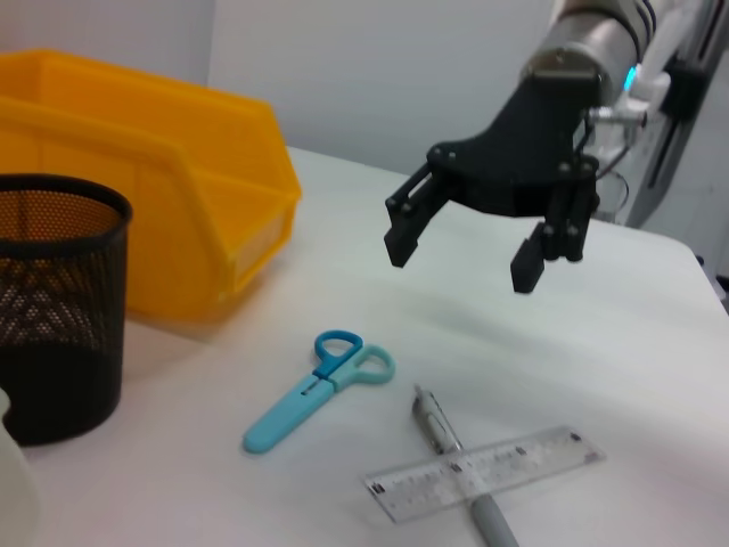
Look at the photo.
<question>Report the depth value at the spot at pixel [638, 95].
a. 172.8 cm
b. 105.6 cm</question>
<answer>a</answer>
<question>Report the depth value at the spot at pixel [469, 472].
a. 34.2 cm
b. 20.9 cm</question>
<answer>a</answer>
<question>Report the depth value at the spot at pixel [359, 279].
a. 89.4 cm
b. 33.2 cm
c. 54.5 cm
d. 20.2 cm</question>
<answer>c</answer>
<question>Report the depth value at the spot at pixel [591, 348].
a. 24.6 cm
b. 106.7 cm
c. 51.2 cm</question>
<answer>c</answer>
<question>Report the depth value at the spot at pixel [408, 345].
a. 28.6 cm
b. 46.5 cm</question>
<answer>b</answer>
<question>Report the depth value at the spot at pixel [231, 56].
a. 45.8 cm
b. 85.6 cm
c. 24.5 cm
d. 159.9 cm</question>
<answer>b</answer>
